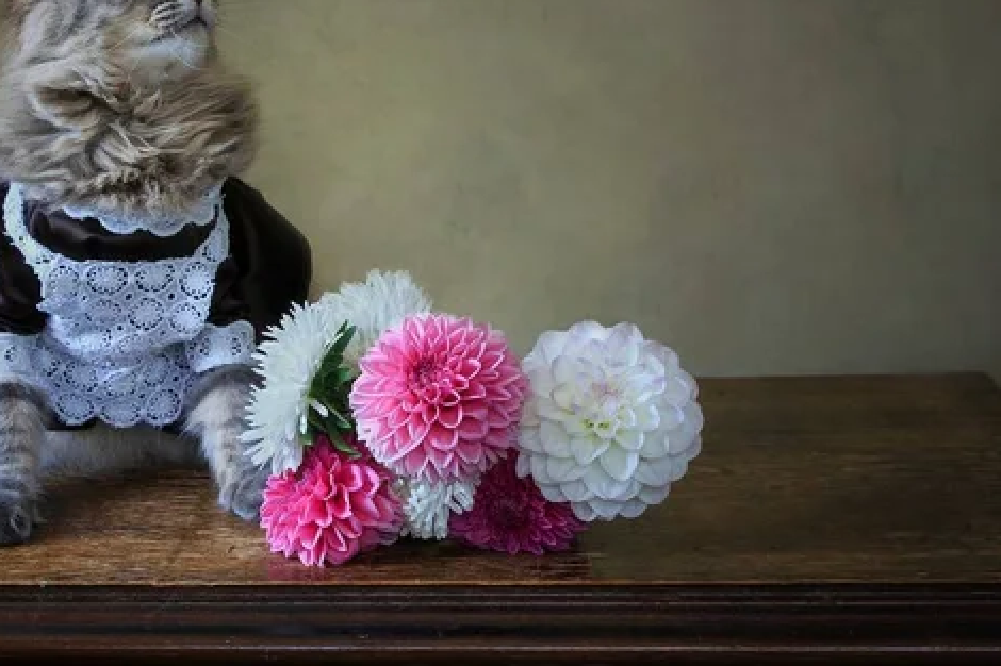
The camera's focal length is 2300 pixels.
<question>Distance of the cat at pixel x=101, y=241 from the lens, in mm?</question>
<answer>1438 millimetres</answer>
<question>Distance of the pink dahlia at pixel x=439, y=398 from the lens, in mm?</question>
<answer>1357 millimetres</answer>
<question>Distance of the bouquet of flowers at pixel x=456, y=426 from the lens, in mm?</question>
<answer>1358 millimetres</answer>
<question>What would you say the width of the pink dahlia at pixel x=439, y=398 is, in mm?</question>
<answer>103 millimetres</answer>
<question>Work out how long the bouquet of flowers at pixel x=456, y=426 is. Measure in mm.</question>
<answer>272 millimetres</answer>
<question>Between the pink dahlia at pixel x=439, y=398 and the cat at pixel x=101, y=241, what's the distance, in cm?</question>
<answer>24.4 centimetres</answer>
